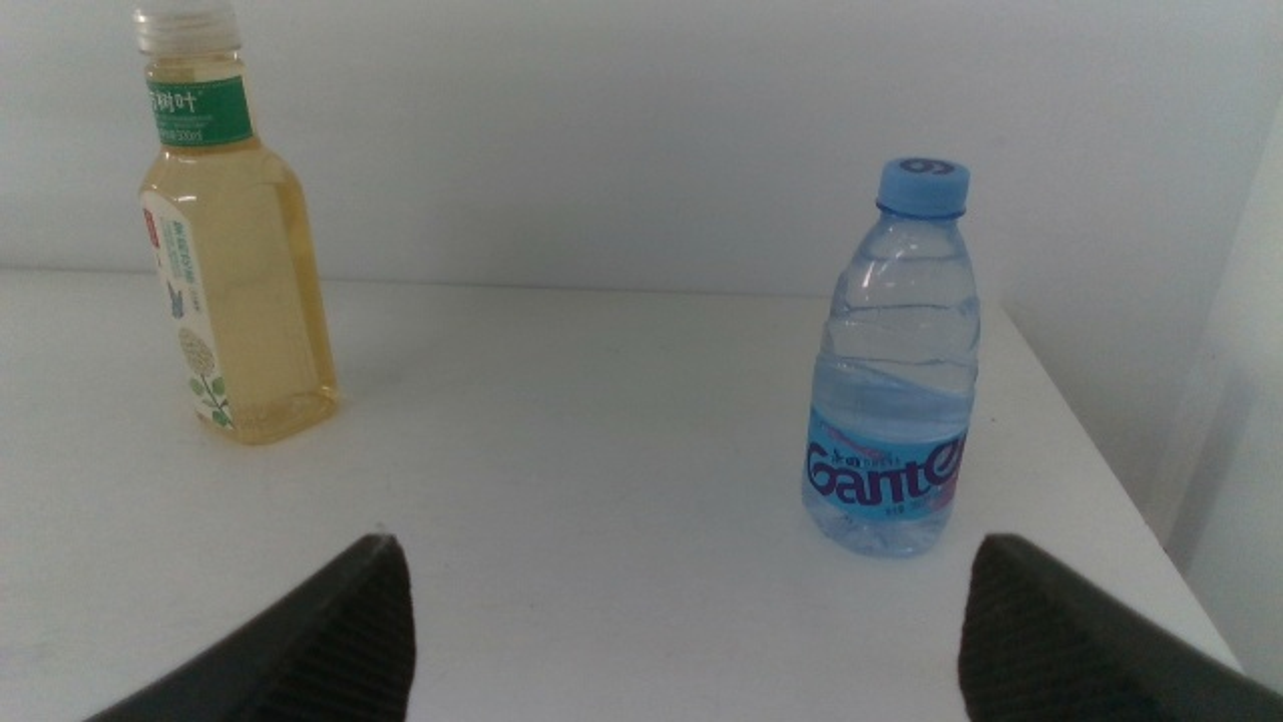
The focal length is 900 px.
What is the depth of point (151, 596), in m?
0.36
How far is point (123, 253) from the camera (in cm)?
65.0
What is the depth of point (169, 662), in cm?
32.6
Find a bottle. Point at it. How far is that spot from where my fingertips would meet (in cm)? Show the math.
Where the fingertips would meet: pixel (684, 610), depth: about 11.9 cm
Bottle: pixel (893, 384), depth: about 35.2 cm
Ahead = object depth - fingertip depth = 35.2 - 11.9 = 23.3 cm
Right of the fingertips: about 9.5 cm
Down from the fingertips: about -2.5 cm
Distance = sqrt(ahead^2 + right^2 + down^2) = sqrt(23.3^2 + 9.5^2 + (-2.5)^2) = 25.3 cm
